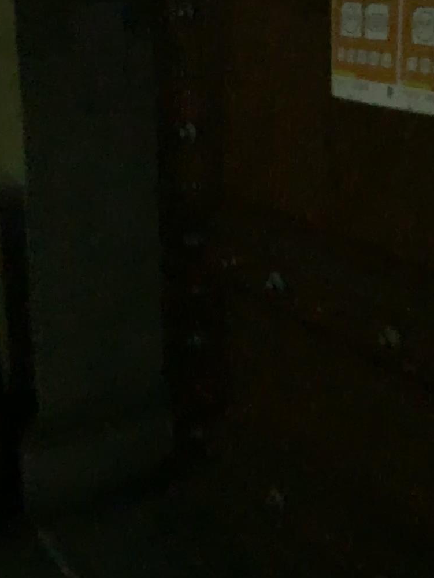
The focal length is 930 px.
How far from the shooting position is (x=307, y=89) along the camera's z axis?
2.00m

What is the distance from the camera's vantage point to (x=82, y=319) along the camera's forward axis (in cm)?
262

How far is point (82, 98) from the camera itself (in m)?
2.44

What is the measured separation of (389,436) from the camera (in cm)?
200

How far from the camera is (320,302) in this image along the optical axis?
2.12 m

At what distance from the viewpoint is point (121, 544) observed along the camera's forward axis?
2.51m

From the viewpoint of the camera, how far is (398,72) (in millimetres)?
1740

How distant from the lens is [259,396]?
2446 millimetres
